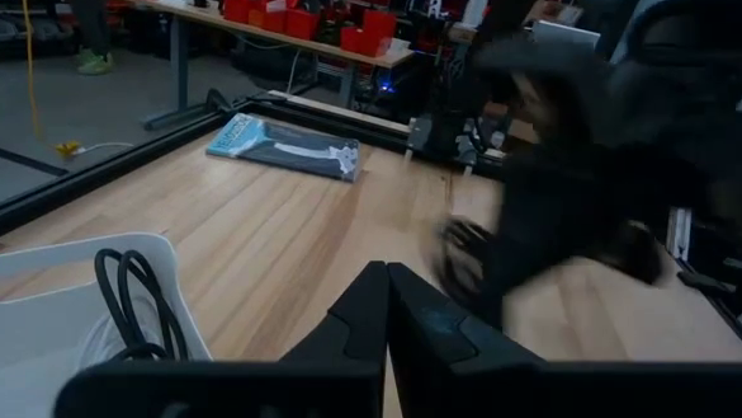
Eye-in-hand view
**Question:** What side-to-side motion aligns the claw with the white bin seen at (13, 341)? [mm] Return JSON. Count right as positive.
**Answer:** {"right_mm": -224}

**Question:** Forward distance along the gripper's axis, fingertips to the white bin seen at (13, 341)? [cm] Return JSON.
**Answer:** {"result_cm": 11.5}

